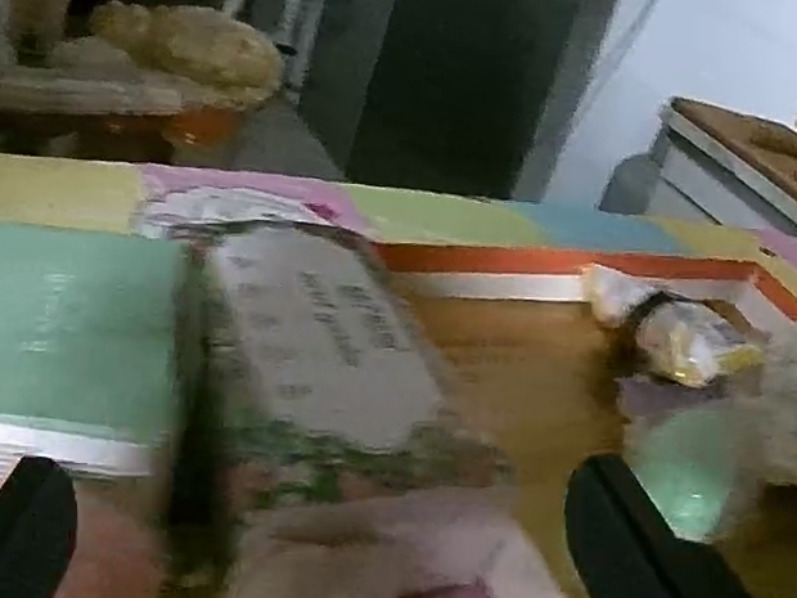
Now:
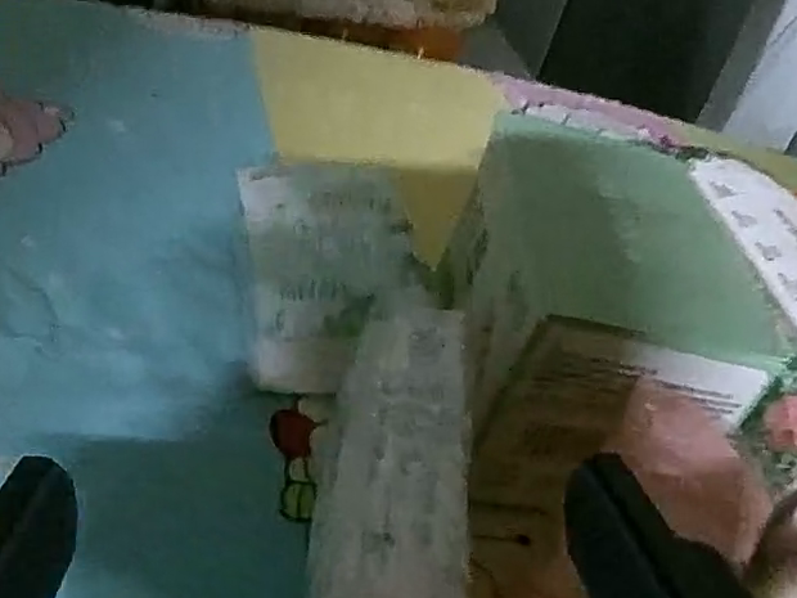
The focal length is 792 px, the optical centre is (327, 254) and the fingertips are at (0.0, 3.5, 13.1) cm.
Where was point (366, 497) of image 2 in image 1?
out of view
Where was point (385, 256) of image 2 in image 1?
out of view
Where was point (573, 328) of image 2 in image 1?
out of view
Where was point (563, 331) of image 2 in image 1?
out of view
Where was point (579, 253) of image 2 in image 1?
out of view
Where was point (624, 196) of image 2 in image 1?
[74, 287]
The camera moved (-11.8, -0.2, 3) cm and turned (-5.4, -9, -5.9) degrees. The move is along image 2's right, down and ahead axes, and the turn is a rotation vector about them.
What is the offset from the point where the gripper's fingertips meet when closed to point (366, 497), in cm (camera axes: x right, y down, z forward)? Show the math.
Same point in image 1: out of view, so can't triangulate
Depth ≈ 12.4 cm
Right of the camera = (x − centre x) × depth / focal length = (366 − 327) × 12.4 / 792 = 0.6 cm
Down from the camera = (y − centre y) × depth / focal length = (497 − 254) × 12.4 / 792 = 3.8 cm
Offset = (right, down, depth) − fingertips = (0.6, 3.8, 12.4) − (0.0, 3.5, 13.1) = (0.6, 0.3, -0.7) cm
If I closed now, would that point be between the fingertips? yes
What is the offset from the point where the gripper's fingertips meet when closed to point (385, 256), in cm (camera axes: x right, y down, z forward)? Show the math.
Same point in image 1: out of view, so can't triangulate
Depth ≈ 22.1 cm
Right of the camera = (x − centre x) × depth / focal length = (385 − 327) × 22.1 / 792 = 1.6 cm
Down from the camera = (y − centre y) × depth / focal length = (256 − 254) × 22.1 / 792 = 0.1 cm
Offset = (right, down, depth) − fingertips = (1.6, 0.1, 22.1) − (0.0, 3.5, 13.1) = (1.6, -3.4, 9.0) cm
If I closed now, would that point be between the fingertips? no
